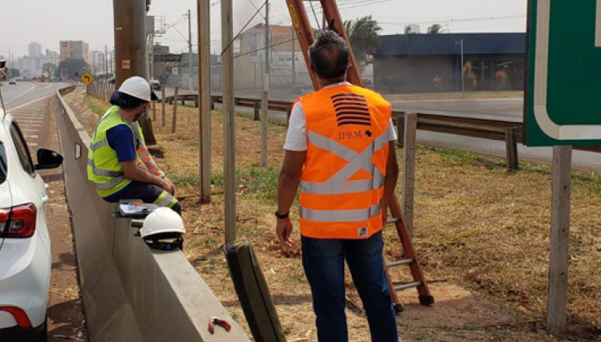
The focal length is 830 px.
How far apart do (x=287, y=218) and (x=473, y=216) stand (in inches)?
220

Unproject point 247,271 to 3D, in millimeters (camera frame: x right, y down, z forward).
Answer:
(-231, 441, 3617)

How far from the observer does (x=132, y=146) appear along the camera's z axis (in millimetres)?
6227

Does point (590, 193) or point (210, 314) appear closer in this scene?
point (210, 314)

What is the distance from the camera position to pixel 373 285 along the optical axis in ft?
13.5

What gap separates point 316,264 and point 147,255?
59.3 inches

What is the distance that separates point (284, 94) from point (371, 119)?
225 ft

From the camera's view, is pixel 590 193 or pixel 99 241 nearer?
pixel 99 241

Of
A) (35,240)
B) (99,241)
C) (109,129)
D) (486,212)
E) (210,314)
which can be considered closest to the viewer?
(210,314)

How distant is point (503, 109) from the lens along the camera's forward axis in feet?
125

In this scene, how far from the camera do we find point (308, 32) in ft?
20.2

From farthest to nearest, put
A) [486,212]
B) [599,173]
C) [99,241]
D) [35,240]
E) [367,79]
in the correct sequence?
1. [367,79]
2. [599,173]
3. [486,212]
4. [99,241]
5. [35,240]

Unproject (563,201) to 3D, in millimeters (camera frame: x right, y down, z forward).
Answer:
(1722, 198, 5538)

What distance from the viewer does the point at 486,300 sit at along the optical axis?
6647 mm

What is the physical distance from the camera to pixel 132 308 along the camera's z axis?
551 cm

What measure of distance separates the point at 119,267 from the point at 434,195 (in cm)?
569

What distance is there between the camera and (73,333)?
20.4ft

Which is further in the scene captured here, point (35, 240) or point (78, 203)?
point (78, 203)

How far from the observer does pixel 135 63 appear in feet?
44.2

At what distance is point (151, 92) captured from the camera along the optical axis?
6570 millimetres

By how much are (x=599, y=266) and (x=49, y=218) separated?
720 cm

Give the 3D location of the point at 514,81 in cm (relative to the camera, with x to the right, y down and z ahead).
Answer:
(1891, -797, 7394)

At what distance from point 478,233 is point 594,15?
17.4 feet
